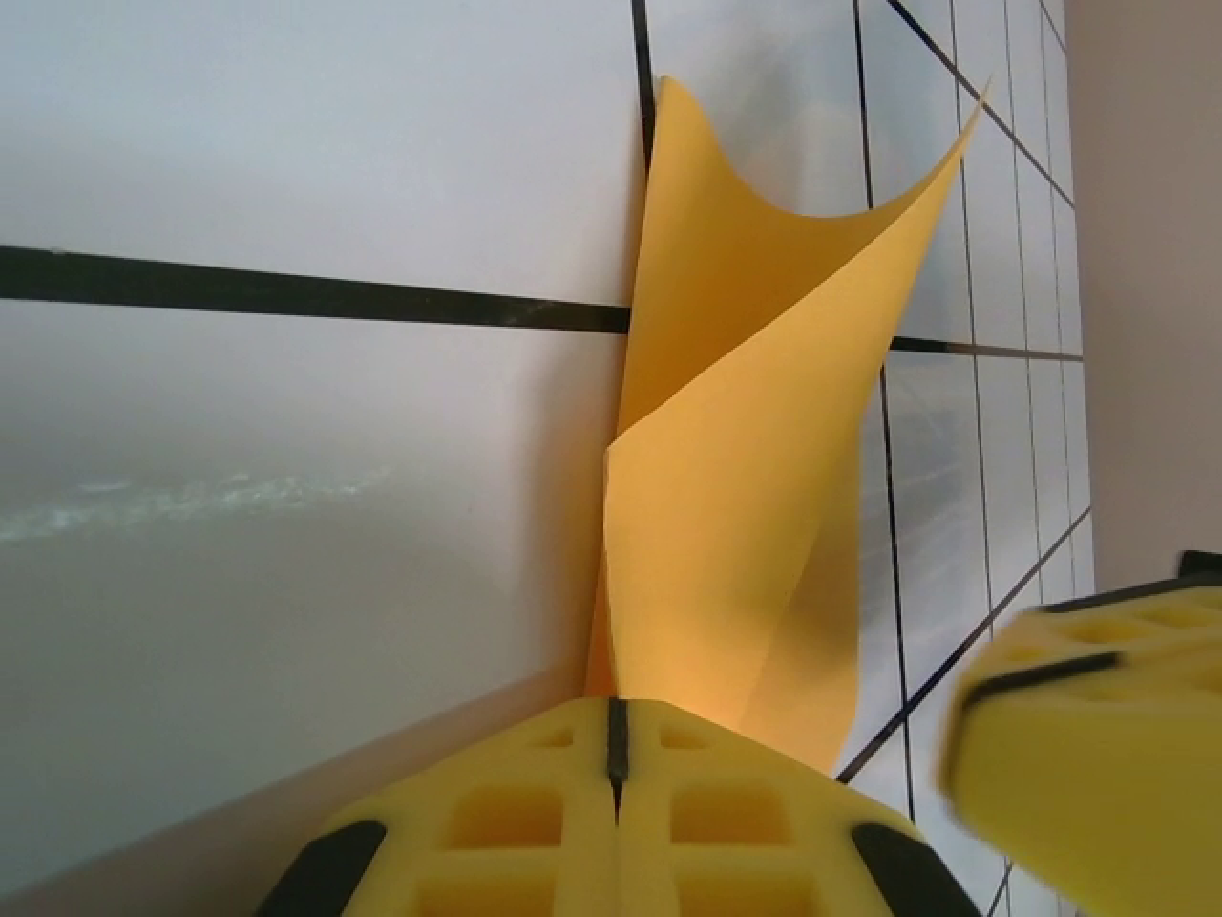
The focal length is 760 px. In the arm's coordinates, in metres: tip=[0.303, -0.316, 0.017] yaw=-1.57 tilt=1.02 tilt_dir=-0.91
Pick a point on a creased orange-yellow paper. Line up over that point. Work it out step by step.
Creased orange-yellow paper: at (774, 530)
Spot straight below the gripper: (558, 725)
Offset right in the image ≈ 0.040 m
Offset up in the image ≈ 0.026 m
Image right, in the arm's axes = (cos(yaw), sin(yaw)) = (cos(-1.57), sin(-1.57)) = (0.001, -1.000)
Image up, in the arm's axes = (-sin(yaw), cos(yaw)) = (1.000, 0.001)
Move = offset right × image right + offset up × image up = 0.040 × (0.001, -1.000) + 0.026 × (1.000, 0.001) = (0.026, -0.040) m
Goal = tip + move = (0.303, -0.316) + (0.026, -0.040) = (0.329, -0.356) m
Length of the move = √(0.026² + (-0.040)²) = 0.048 m
Lined up before the move (within 0.02 m)? 0.048 ≥ 0.02, so no
